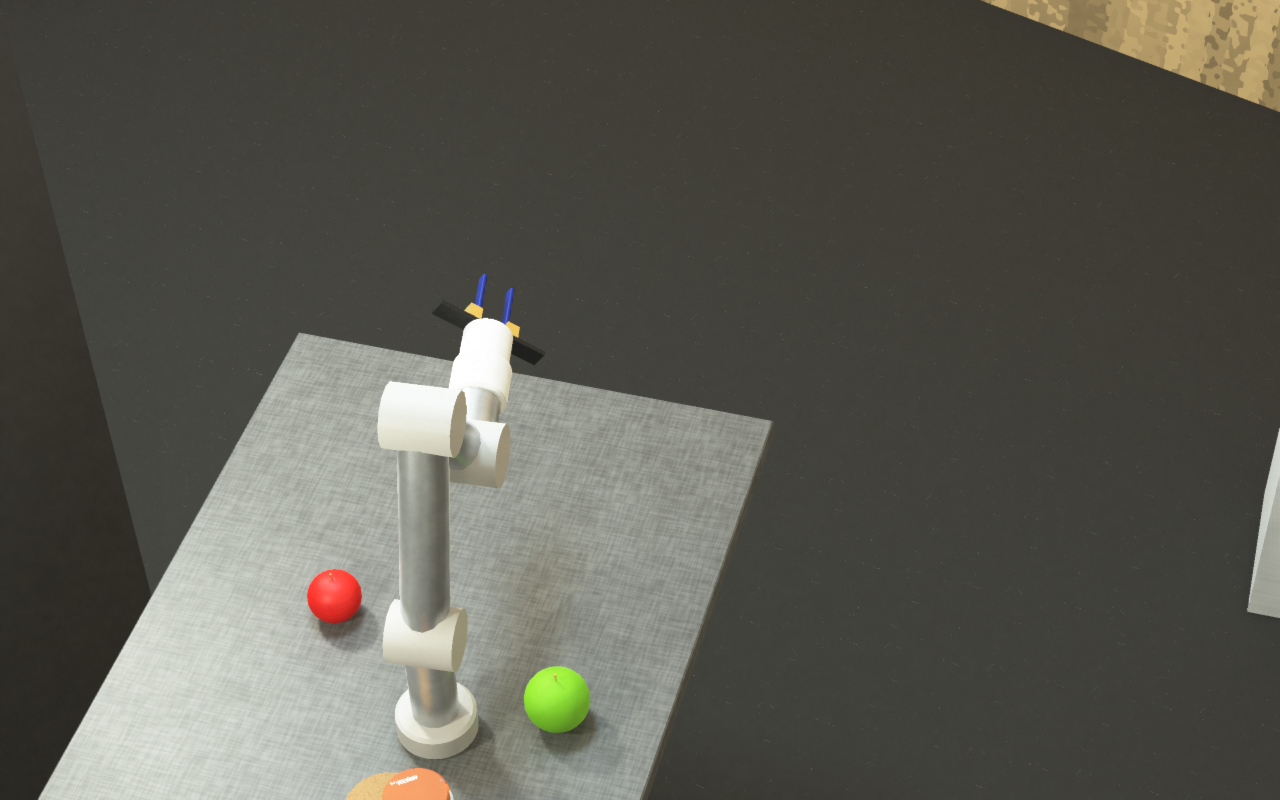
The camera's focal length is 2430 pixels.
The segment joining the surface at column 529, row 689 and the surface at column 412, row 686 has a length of 0.13 meters.
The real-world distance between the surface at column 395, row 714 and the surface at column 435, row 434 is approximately 0.41 meters.
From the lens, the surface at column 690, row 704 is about 3.70 meters away.
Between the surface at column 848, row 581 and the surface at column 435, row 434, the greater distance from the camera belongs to the surface at column 848, row 581.
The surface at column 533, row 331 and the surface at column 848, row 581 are 0.79 meters apart.
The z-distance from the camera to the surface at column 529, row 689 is 2.69 meters.
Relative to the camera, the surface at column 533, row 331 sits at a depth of 4.29 meters.
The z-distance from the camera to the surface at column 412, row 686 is 2.64 meters.
